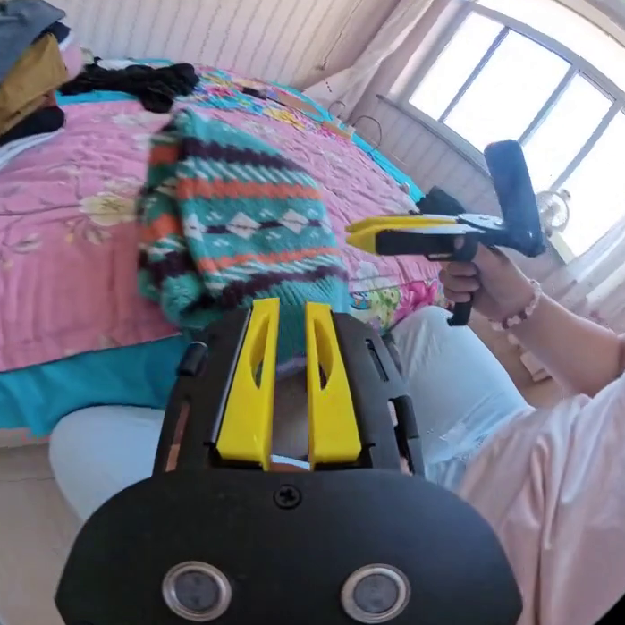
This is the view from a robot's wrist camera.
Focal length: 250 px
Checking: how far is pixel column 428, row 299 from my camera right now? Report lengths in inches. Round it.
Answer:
26 in
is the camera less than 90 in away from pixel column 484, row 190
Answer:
yes
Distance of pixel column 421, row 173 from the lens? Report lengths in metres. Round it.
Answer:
1.63 m
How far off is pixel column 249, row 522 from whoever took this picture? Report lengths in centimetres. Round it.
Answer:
4 cm
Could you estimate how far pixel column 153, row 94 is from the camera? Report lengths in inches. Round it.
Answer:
20 in
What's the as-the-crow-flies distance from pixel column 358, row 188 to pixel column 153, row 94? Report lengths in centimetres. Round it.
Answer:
75 cm
